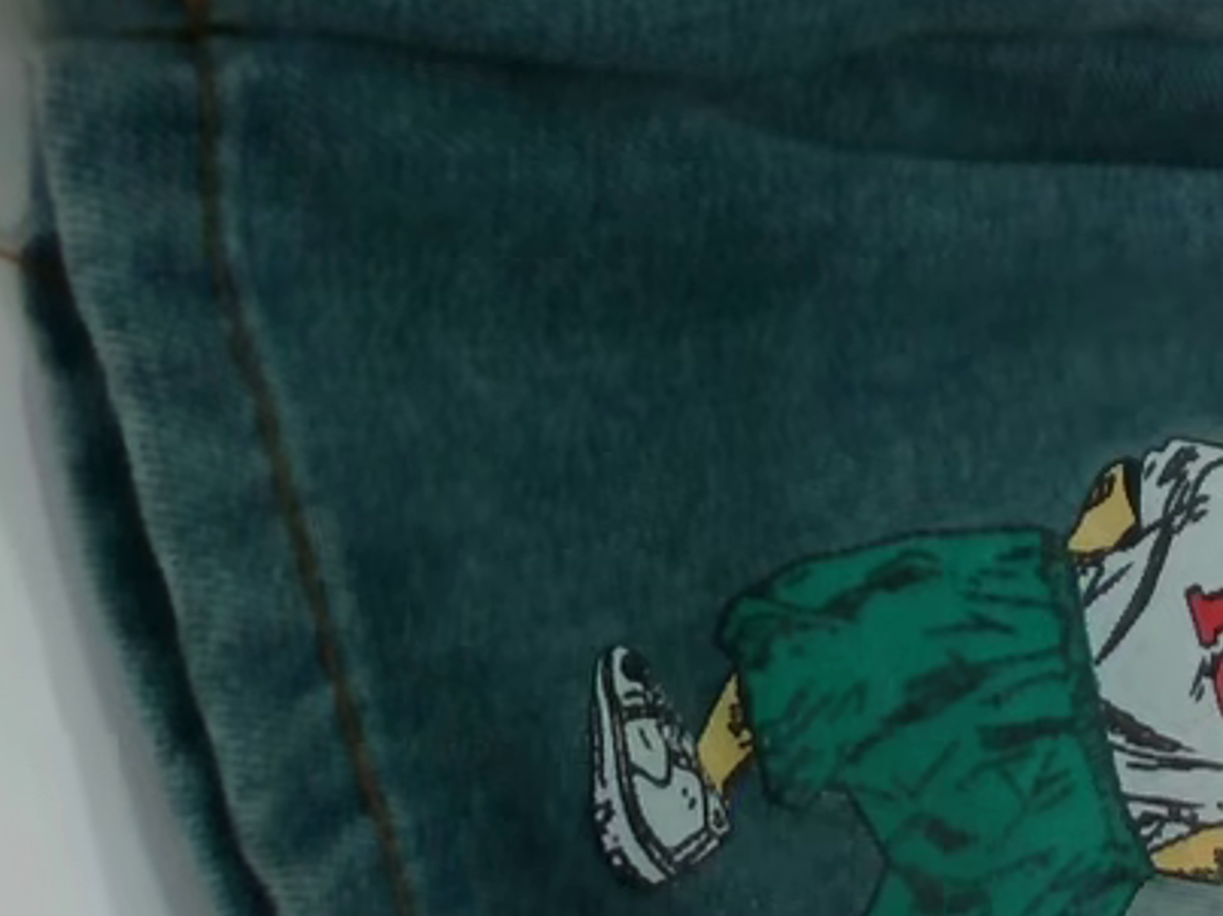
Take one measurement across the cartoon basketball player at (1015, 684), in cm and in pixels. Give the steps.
Actual size ≈ 5.4 cm
Edges: (945, 535), (1122, 912)
Size in pixels = √((1122 - 945)² + (912 - 535)²) = 416 px
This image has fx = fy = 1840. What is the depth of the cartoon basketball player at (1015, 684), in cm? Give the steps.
Distance = focal length · actual size / size in pixels = 1840 · 5.4 / 416 = 23.9 cm
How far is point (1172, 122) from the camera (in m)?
0.254
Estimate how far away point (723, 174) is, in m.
0.209
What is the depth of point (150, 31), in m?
0.169
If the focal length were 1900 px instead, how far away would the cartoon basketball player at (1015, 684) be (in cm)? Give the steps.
Distance = focal length · actual size / size in pixels = 1900 · 5.4 / 416 = 24.7 cm
